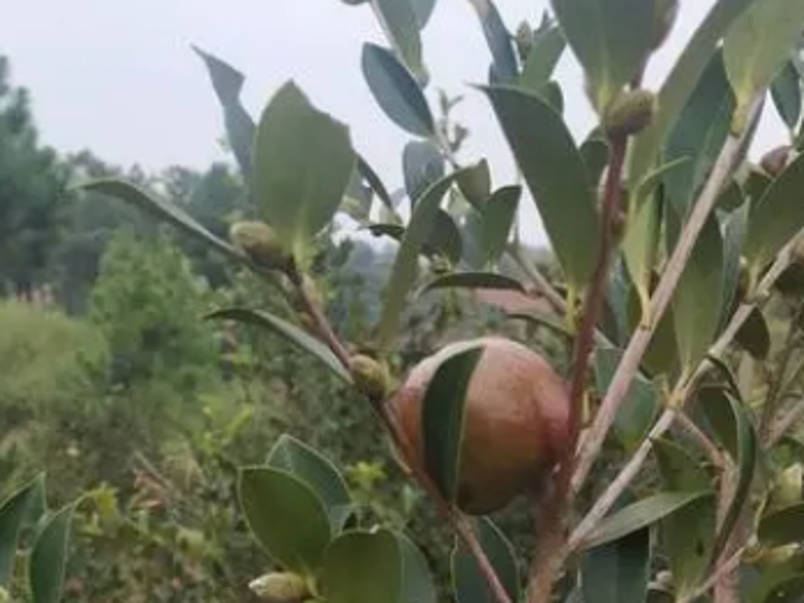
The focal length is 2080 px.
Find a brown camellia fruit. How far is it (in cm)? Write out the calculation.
Pixel: (495, 421)
Opposite edges: (465, 340), (520, 495)
Size in pixels = √((520 − 465)² + (495 − 340)²) = 164 px
Actual size ≈ 4.2 cm
Distance = focal length × actual size ÷ size in pixels = 2080 × 4.2 ÷ 164 = 53.3 cm
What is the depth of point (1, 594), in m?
0.616
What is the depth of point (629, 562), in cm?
59.8
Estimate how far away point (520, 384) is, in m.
0.537
